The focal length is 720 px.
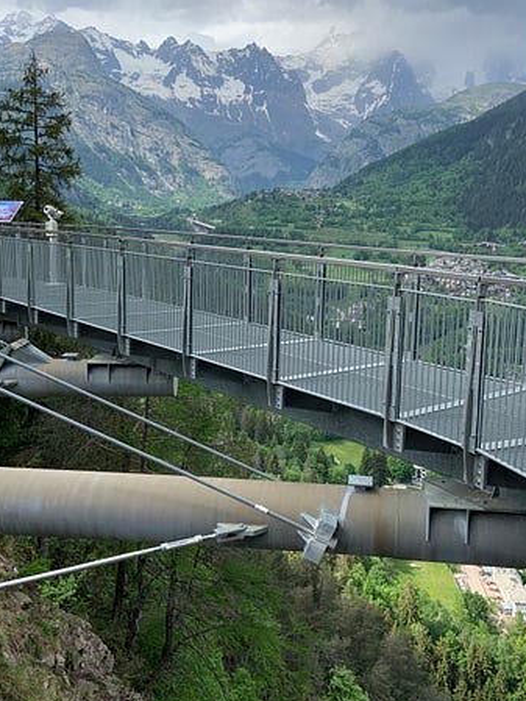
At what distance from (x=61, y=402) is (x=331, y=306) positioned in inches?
475

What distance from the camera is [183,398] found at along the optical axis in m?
18.8

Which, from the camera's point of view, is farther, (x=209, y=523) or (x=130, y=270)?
(x=130, y=270)

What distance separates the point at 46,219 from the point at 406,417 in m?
20.9

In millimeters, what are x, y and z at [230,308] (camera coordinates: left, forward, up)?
(463, 10223, 601)

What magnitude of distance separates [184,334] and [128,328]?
1.41 meters

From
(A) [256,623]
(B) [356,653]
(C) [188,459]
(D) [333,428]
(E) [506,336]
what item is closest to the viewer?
(E) [506,336]

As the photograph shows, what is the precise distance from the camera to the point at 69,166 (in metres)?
27.8

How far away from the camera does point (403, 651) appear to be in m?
44.1

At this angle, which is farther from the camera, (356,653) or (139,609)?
(356,653)

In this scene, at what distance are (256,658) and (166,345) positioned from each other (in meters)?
17.8

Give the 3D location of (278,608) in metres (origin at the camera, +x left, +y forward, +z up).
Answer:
(-0.55, 25.42, -8.89)

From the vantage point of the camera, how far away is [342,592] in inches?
2134

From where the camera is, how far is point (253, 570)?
70.9 feet

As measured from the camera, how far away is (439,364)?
7388mm

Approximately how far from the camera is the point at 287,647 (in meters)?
27.6

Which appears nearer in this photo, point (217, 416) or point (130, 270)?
point (130, 270)

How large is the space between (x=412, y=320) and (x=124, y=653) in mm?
14269

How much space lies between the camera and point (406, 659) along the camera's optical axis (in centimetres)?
4353

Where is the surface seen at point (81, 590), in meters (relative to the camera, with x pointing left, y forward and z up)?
(4.47, 18.30, -5.93)

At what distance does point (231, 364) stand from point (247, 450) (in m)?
11.1

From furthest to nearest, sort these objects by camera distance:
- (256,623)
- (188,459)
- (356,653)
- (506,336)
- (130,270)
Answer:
(356,653) > (256,623) > (188,459) > (130,270) > (506,336)

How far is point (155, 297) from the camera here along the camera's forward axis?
444 inches
